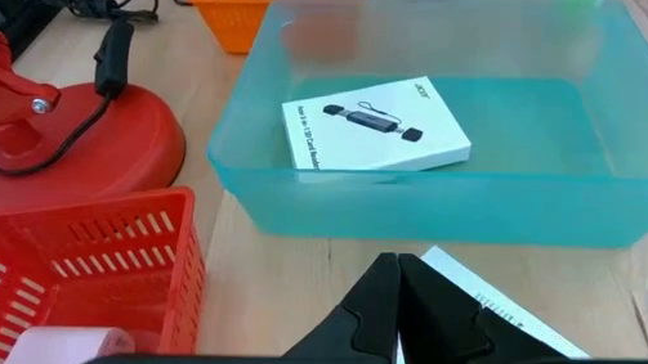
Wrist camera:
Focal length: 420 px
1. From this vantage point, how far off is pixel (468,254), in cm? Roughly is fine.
23 cm.
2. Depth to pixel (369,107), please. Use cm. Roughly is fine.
30 cm.
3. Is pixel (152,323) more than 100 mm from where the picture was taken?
Yes.
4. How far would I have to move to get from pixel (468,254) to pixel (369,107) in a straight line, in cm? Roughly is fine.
13 cm.
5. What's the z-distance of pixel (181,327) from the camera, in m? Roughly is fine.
0.18 m.
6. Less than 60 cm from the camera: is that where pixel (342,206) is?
Yes.
